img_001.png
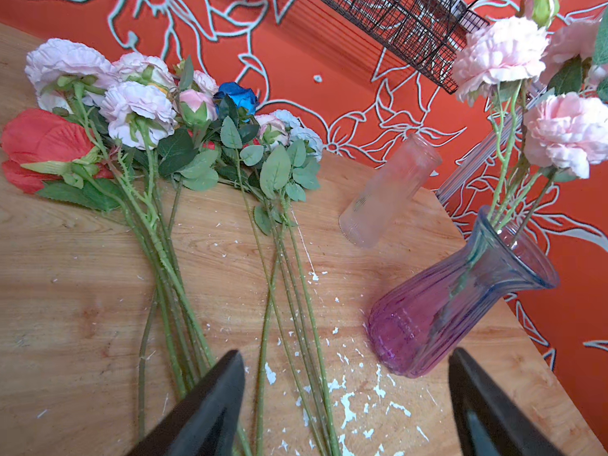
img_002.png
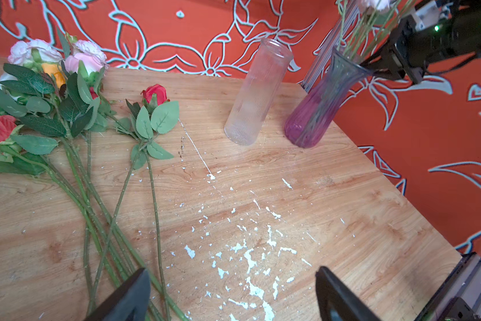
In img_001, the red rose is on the left.
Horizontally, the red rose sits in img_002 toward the left.
